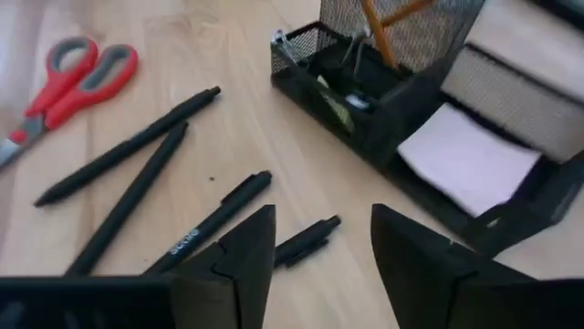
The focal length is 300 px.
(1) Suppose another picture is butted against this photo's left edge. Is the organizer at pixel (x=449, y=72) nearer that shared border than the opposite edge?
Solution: no
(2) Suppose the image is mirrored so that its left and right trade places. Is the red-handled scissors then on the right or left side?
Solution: right
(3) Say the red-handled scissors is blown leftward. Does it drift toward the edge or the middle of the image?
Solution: the edge
